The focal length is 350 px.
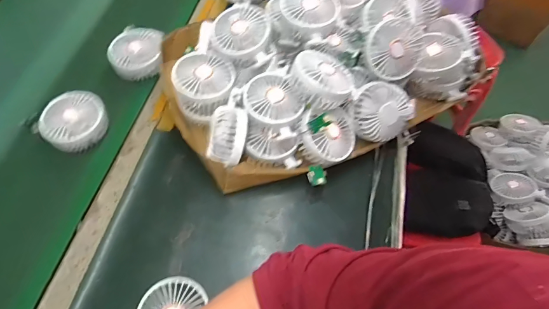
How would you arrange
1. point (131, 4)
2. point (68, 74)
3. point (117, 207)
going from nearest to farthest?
point (117, 207) < point (68, 74) < point (131, 4)

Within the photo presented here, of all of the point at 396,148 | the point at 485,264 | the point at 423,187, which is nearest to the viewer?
the point at 485,264

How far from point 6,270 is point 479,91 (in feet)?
3.88

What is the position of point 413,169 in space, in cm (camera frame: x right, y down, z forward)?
(31.3, 3.4, 79.8)

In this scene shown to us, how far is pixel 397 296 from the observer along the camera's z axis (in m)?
0.24

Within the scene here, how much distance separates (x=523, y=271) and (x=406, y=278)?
72 mm

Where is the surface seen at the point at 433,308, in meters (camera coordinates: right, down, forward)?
(0.097, 0.094, 0.216)

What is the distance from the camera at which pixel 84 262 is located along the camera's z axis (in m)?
0.47

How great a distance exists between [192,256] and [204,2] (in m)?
0.49

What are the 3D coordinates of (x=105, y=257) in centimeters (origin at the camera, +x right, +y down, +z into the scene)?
(-21.9, 13.3, 45.8)

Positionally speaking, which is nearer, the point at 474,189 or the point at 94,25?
the point at 94,25

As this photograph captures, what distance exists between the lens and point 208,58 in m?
0.53

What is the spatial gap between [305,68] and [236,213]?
9.15 inches

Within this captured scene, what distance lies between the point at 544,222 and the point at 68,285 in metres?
0.91

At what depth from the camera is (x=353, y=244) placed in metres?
0.51

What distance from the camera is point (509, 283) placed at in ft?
0.63

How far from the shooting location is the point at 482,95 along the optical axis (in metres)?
1.05

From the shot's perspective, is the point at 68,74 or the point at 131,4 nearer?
the point at 68,74

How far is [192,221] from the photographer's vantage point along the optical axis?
0.51 meters

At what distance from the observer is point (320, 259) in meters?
0.38

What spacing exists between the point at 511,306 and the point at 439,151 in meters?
0.67

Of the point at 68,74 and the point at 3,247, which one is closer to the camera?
the point at 3,247

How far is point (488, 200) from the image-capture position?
0.77 meters
